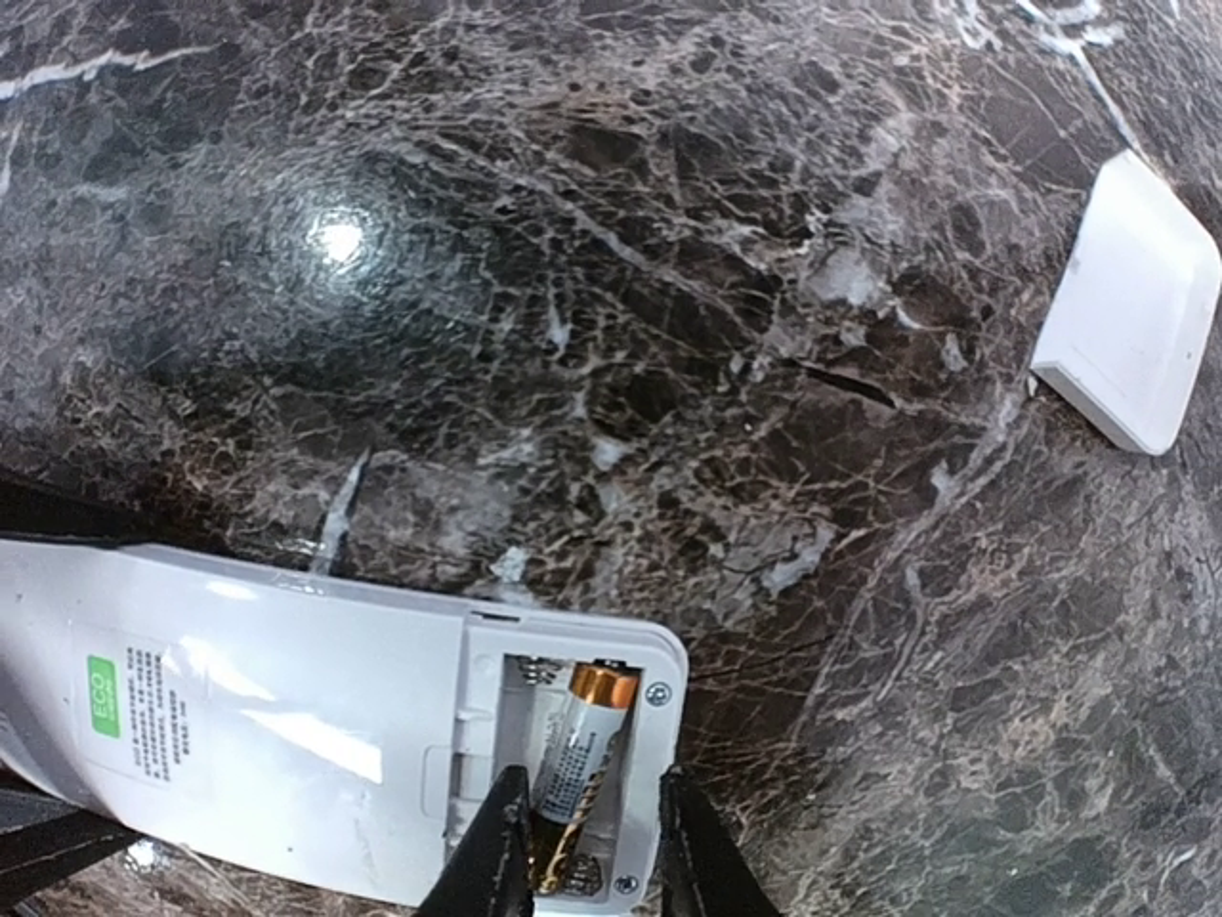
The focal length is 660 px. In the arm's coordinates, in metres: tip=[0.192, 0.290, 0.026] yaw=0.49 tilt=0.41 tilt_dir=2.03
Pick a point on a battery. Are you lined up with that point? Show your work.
Battery: at (600, 688)
Spot straight below the gripper: (595, 788)
Offset right in the image ≈ 0.001 m
Offset up in the image ≈ 0.017 m
Image right, in the arm's axes = (cos(yaw), sin(yaw)) = (cos(0.49), sin(0.49)) = (0.882, 0.471)
Image up, in the arm's axes = (-sin(yaw), cos(yaw)) = (-0.471, 0.882)
Move = offset right × image right + offset up × image up = 0.001 × (0.882, 0.471) + 0.017 × (-0.471, 0.882) = (-0.007, 0.015) m
Goal = tip + move = (0.192, 0.290) + (-0.007, 0.015) = (0.185, 0.305) m
Length of the move = √((-0.007)² + 0.015²) = 0.017 m
Lined up (within 0.02 m)? 0.017 < 0.02, so yes
